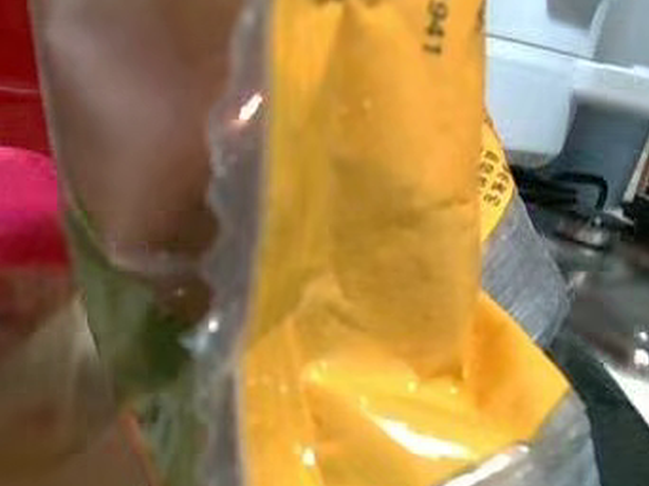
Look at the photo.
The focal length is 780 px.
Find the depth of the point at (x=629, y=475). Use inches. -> about 2.5 in
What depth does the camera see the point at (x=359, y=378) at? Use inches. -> about 2.3 in
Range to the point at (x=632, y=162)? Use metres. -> about 0.817 m
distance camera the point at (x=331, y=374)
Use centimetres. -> about 5.8 cm
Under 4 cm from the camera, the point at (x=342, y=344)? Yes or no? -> no
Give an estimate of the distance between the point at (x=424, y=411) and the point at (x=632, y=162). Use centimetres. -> about 82.8 cm
